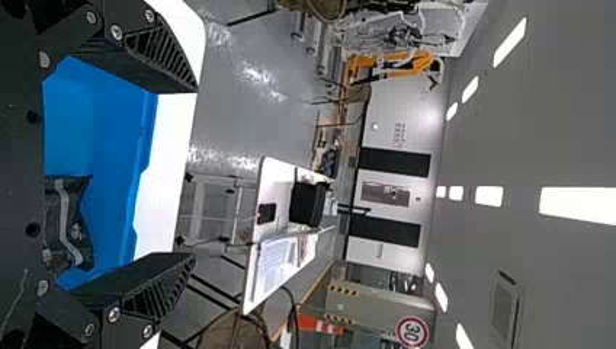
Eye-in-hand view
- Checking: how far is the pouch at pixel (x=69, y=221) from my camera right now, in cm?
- 36.1 cm
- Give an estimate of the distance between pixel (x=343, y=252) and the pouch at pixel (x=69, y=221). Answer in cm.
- 908.7 cm
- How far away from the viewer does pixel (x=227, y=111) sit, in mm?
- 2276 mm
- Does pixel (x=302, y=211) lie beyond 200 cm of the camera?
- nope
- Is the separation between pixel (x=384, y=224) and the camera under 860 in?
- yep
